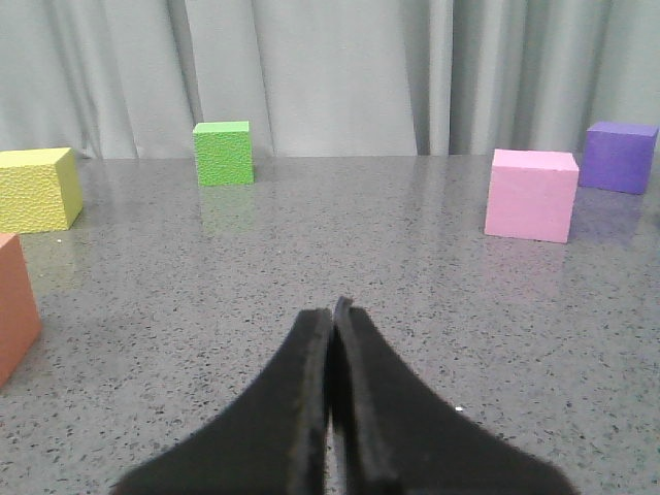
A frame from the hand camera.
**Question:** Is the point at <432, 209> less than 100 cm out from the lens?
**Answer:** Yep

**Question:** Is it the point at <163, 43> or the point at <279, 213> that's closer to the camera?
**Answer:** The point at <279, 213> is closer to the camera.

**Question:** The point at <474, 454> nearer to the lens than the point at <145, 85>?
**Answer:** Yep

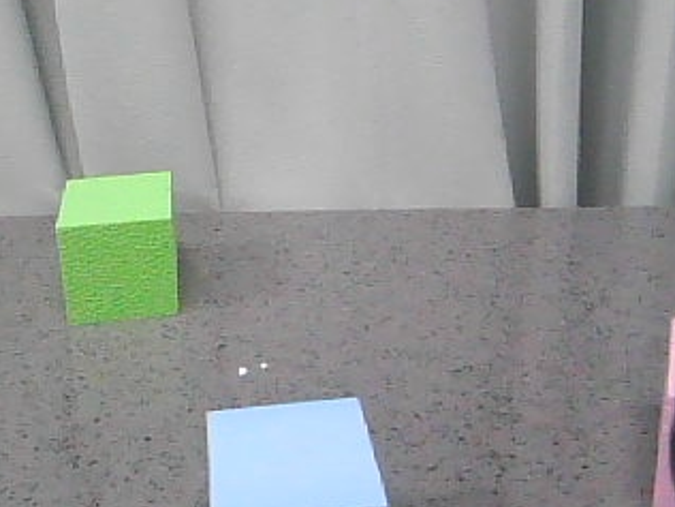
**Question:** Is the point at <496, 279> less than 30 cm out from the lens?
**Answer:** Nope

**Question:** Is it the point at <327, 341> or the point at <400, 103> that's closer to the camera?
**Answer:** The point at <327, 341> is closer to the camera.

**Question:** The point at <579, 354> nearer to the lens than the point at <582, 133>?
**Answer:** Yep

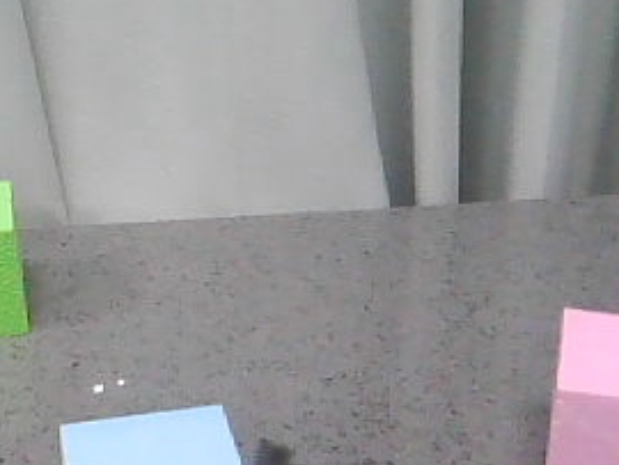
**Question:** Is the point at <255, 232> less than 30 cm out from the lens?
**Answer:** Nope

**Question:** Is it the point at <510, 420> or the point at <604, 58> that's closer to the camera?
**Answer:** The point at <510, 420> is closer to the camera.

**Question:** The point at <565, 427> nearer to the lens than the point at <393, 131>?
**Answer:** Yep

